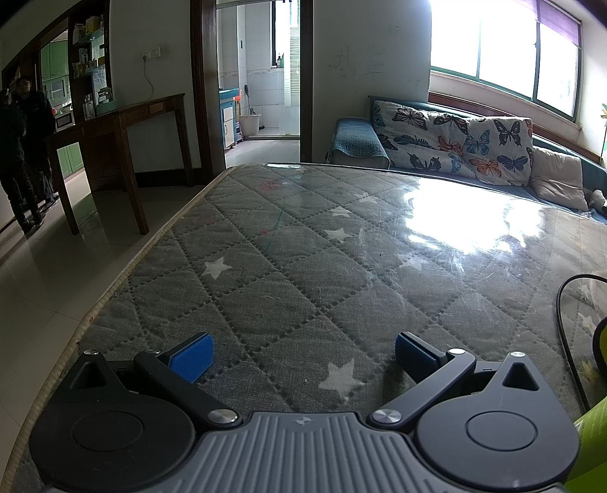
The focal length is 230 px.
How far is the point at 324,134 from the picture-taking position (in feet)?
3.891

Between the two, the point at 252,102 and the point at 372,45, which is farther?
the point at 252,102

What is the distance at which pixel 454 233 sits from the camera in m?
0.209

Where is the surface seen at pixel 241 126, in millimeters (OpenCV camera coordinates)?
(-670, -1400, 2476)

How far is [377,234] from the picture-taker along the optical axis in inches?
8.14

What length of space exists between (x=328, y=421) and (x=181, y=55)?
5.307 ft

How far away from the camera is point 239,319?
0.455ft

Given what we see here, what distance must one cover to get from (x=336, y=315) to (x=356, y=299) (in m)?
0.018

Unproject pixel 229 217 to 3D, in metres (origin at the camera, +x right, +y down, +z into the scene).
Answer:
(-0.069, -0.031, 0.230)

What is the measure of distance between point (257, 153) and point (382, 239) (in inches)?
86.26

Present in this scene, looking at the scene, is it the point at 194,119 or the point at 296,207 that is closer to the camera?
the point at 296,207

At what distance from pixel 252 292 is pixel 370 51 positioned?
130.3 cm

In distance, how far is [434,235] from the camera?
20.5 cm

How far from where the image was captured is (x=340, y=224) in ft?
0.716

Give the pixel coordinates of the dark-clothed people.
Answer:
(18, 152)

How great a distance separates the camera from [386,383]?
10.5 centimetres

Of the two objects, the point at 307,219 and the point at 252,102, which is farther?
the point at 252,102

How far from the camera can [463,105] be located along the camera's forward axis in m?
1.046
